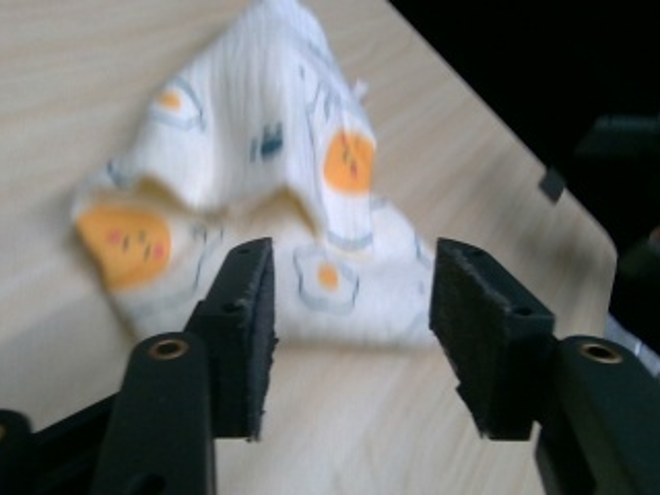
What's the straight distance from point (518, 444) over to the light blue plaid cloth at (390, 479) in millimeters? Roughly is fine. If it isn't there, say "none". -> none
